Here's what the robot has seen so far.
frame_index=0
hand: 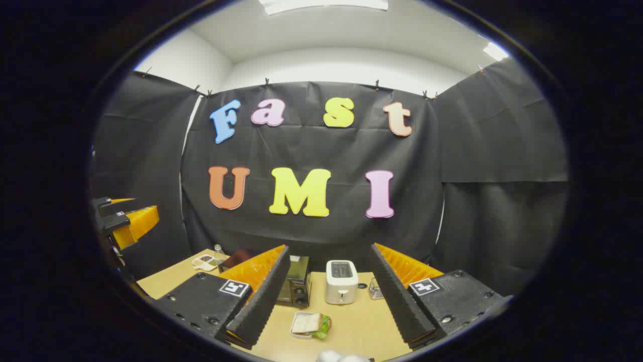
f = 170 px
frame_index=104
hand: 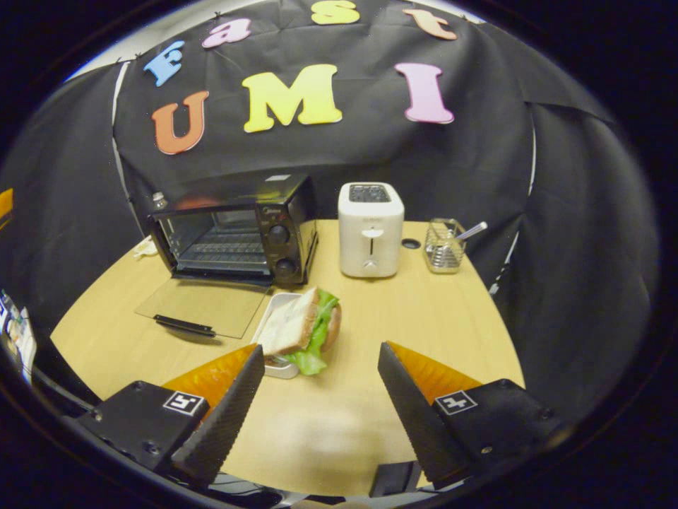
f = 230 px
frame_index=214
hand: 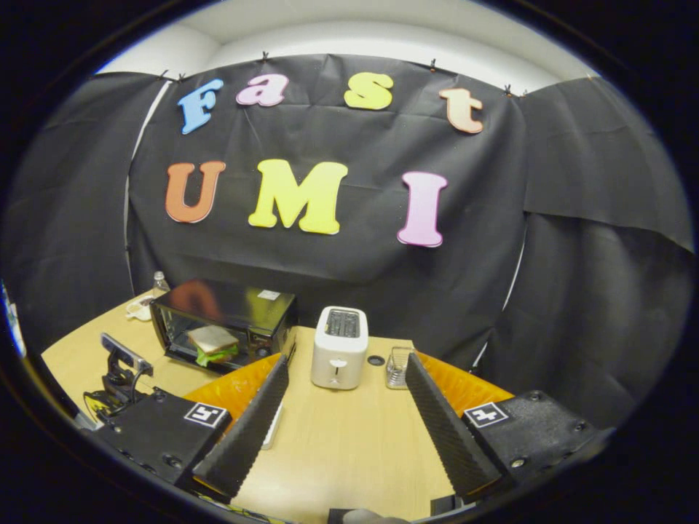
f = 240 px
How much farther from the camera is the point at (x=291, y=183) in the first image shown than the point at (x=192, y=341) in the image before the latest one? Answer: 56.5 cm
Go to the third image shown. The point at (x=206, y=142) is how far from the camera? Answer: 71.4 cm
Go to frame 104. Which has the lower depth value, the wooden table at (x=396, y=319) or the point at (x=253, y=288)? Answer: the wooden table at (x=396, y=319)
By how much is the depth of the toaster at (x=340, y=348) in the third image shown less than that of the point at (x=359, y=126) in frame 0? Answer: 45.3 cm
